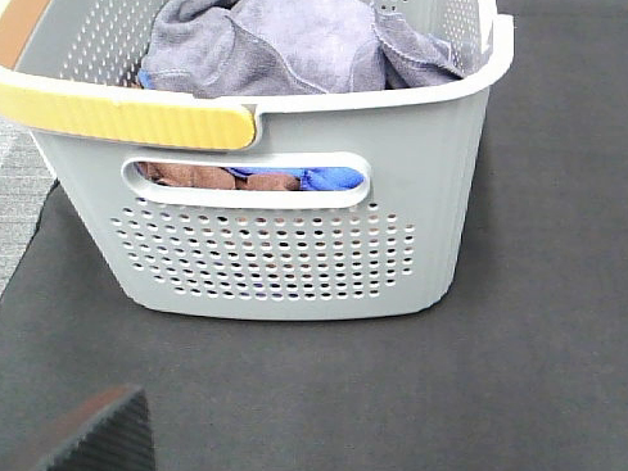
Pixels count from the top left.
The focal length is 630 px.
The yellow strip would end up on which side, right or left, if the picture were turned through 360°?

Left

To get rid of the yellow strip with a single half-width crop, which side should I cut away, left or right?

Left

